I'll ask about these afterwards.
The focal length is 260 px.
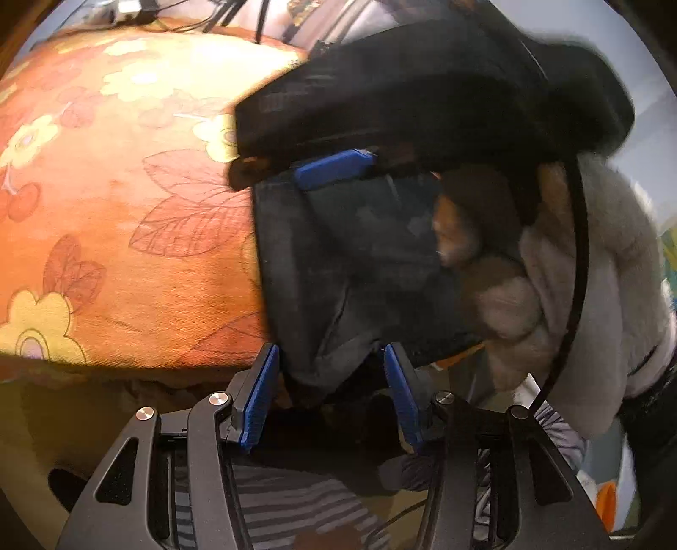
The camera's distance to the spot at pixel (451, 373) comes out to 0.79 m.
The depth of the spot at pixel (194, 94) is 0.18 m.
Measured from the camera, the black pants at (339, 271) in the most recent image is 0.17 m away.
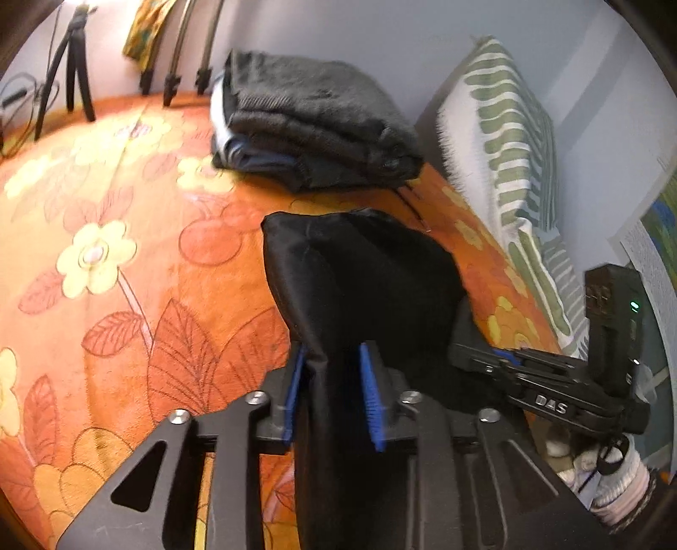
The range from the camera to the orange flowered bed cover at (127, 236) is 0.14 m.
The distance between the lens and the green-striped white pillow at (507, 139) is 0.42 m.
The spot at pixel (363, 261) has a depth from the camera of 0.16 m.
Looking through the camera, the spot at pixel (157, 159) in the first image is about 0.14 m away.
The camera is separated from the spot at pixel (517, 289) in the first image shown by 0.07 m.
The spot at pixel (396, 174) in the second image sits 0.26 m from the camera.
